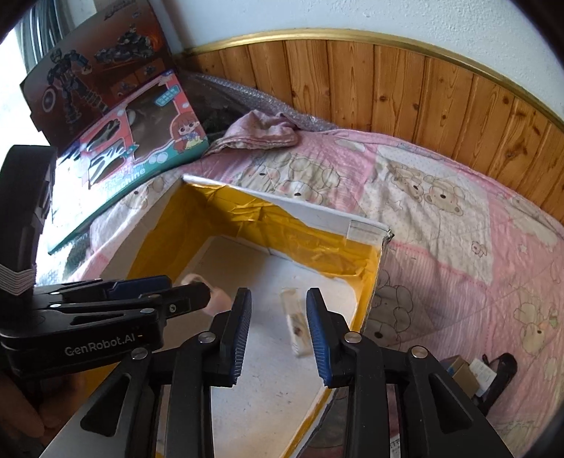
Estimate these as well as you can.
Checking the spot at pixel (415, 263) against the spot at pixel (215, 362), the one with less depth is the spot at pixel (215, 362).
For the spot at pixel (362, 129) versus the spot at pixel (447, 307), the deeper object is the spot at pixel (362, 129).
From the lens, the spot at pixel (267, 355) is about 0.223 m away.
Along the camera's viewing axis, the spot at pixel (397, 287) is 0.249 m out.
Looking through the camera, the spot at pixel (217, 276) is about 0.288 m away.
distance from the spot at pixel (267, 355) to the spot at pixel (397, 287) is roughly 0.177 m
